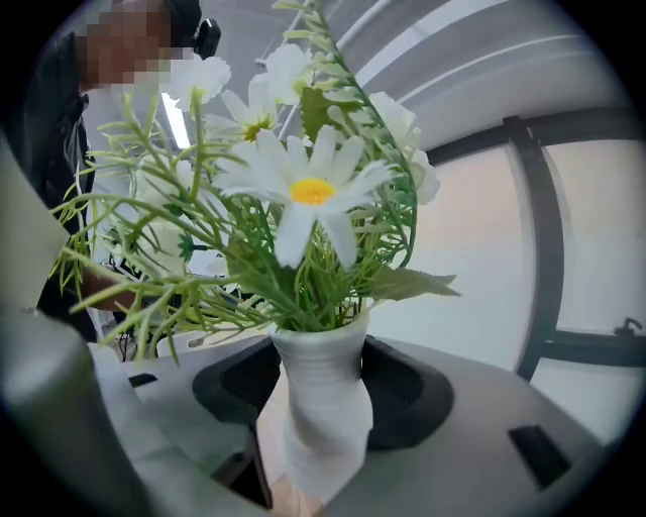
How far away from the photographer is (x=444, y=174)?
1.969 ft

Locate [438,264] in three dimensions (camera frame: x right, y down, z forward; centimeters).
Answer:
(58.4, 1.0, 65.5)

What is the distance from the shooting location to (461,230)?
557 millimetres

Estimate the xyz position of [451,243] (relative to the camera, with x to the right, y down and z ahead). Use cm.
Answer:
(62.2, -8.7, 60.0)

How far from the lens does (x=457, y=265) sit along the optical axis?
0.574 m

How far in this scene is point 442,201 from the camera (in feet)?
2.062

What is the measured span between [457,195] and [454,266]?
343 mm

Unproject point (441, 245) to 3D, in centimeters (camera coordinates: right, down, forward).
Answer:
(59.5, -8.1, 64.3)

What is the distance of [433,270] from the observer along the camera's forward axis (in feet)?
2.220

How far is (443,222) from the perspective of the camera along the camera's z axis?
63.1cm

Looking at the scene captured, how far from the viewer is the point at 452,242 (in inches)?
23.44

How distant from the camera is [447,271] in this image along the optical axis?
2.011ft

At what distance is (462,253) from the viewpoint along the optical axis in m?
0.555
